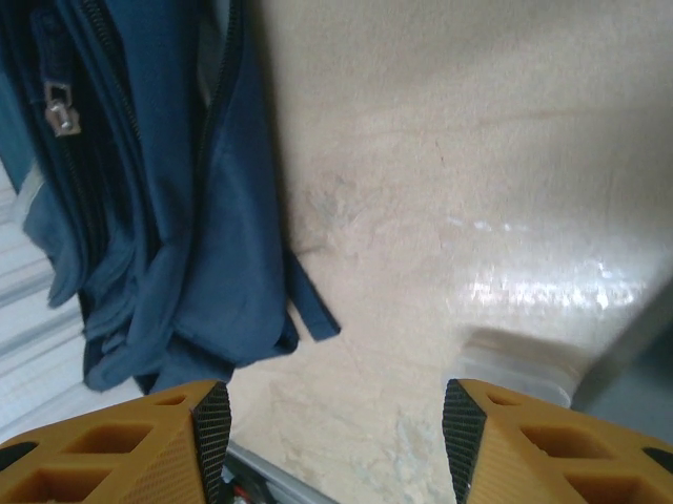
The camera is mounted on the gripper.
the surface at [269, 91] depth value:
166 mm
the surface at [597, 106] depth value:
94 mm
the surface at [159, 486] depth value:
60 mm
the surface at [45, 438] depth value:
65 mm
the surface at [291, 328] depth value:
235 mm
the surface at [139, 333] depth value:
200 mm
